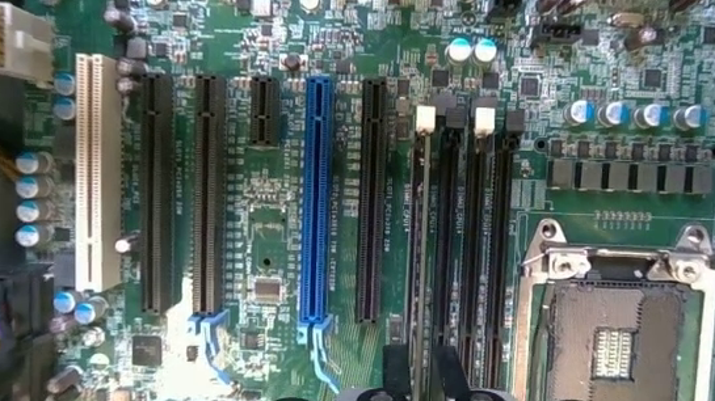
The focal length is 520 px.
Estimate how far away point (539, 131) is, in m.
0.193
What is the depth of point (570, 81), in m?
0.191
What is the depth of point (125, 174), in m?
0.196
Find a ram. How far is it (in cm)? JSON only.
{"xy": [423, 278], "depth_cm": 19.4}
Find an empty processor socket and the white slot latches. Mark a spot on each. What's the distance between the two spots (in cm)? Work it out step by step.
Empty processor socket: at (614, 350), depth: about 19.6 cm
White slot latches: at (424, 119), depth: about 17.5 cm
Offset across the image: about 11.3 cm
Depth offset = 19.6 - 17.5 = 2.1 cm
Distance = sqrt(offset across the image^2 + depth offset^2) = sqrt(11.3^2 + 2.1^2) = 11.5 cm
